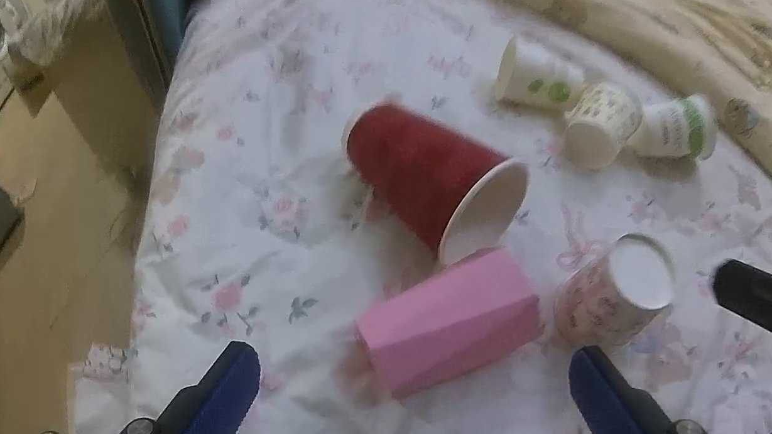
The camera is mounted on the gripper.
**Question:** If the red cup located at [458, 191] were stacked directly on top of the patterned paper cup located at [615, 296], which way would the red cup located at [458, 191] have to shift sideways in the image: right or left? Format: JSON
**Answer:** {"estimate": "right"}

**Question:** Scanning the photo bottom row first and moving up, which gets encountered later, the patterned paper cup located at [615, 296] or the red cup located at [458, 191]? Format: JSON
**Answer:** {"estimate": "the red cup"}

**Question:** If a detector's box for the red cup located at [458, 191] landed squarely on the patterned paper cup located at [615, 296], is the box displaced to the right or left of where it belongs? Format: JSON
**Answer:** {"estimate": "right"}

